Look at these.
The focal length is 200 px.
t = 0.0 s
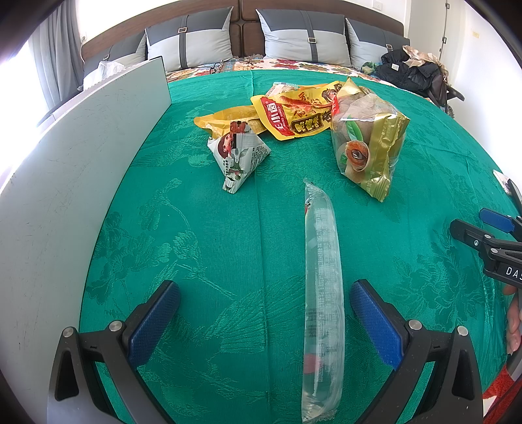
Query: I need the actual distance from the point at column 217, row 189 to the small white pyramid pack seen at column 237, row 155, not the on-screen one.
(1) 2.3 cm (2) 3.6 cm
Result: (2) 3.6 cm
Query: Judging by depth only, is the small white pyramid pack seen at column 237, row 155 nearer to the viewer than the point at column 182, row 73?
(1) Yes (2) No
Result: (1) Yes
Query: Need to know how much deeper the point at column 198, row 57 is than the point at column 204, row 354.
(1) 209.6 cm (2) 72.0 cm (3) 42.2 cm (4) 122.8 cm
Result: (2) 72.0 cm
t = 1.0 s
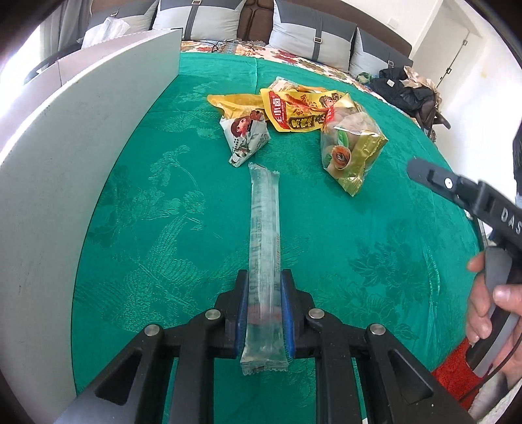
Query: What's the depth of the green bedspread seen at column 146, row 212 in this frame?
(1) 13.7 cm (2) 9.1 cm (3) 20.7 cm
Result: (1) 13.7 cm
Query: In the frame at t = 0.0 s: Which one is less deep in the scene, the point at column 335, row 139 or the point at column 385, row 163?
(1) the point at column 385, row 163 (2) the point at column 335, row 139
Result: (1) the point at column 385, row 163
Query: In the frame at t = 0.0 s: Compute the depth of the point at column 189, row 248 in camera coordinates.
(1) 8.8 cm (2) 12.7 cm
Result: (2) 12.7 cm
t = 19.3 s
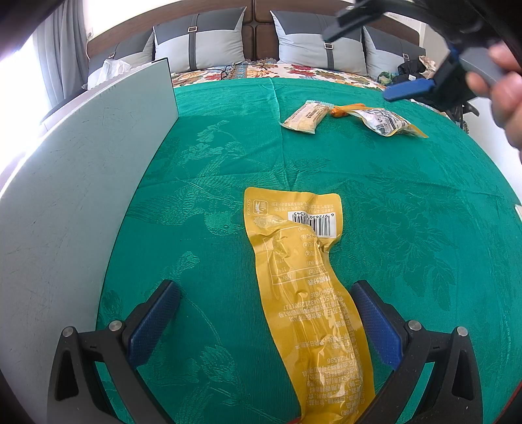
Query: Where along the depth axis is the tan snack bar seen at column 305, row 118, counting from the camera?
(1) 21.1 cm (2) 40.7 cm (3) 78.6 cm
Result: (1) 21.1 cm
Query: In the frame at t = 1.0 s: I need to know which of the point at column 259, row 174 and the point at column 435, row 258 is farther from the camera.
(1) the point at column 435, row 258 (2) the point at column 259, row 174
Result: (1) the point at column 435, row 258
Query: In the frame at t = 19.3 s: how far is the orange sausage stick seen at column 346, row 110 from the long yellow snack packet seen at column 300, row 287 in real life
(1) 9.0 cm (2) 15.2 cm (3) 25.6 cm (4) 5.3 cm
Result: (3) 25.6 cm
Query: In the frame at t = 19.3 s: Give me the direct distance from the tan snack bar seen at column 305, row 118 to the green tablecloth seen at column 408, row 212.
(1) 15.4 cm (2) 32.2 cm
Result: (1) 15.4 cm
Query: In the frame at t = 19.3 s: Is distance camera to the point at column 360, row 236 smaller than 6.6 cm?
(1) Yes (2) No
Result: (2) No
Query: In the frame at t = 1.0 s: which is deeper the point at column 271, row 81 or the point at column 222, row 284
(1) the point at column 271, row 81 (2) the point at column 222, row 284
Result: (1) the point at column 271, row 81
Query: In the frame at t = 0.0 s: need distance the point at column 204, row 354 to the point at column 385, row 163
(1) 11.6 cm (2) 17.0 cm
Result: (2) 17.0 cm
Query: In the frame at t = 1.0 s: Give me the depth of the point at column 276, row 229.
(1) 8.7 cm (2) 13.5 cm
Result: (2) 13.5 cm
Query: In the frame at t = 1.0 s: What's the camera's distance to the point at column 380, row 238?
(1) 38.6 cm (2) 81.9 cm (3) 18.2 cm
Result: (3) 18.2 cm
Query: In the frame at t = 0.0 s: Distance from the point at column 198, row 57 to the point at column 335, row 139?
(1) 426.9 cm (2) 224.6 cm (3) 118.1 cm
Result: (3) 118.1 cm
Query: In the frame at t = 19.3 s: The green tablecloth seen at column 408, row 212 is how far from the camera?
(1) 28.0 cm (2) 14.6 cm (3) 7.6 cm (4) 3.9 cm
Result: (2) 14.6 cm
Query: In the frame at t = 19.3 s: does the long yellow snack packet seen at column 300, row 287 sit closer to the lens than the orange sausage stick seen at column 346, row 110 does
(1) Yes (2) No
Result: (1) Yes
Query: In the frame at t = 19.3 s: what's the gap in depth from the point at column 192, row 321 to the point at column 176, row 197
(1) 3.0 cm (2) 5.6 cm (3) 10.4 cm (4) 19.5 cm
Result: (2) 5.6 cm
